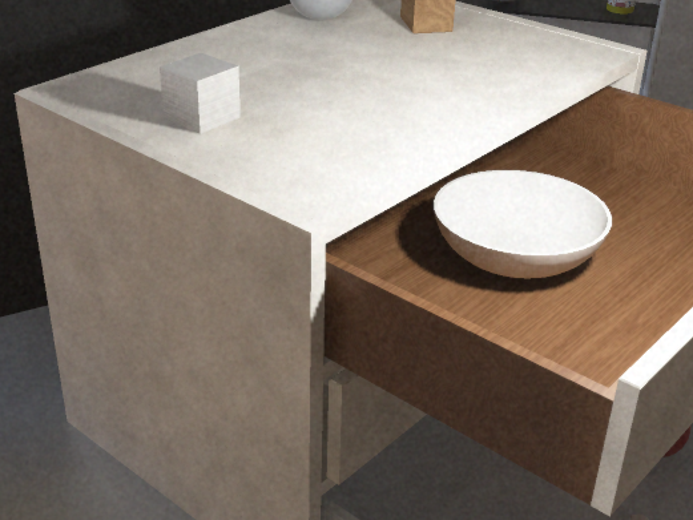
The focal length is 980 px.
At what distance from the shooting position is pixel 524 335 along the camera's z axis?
69.4 centimetres

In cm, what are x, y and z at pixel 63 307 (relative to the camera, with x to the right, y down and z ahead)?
(-25.0, 4.2, 86.0)

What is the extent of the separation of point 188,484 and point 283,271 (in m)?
0.289

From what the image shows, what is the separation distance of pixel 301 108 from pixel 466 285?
0.186m

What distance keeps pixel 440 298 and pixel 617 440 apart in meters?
0.227

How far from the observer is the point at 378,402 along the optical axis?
71.7 centimetres

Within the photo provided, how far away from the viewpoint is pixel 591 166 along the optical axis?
924 millimetres

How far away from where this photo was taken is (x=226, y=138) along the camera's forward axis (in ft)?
2.327

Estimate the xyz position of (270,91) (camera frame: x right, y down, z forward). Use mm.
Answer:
(-61, -135, 788)

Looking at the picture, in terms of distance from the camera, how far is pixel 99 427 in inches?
35.72

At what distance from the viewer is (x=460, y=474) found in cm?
88.4

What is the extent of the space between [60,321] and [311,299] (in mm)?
344

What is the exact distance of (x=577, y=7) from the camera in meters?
2.307

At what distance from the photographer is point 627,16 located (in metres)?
2.256

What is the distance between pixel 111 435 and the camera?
897 millimetres

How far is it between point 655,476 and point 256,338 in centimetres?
42.1

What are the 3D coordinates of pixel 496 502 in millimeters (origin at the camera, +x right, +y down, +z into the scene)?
(130, 209, 856)

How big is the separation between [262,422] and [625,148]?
1.403ft
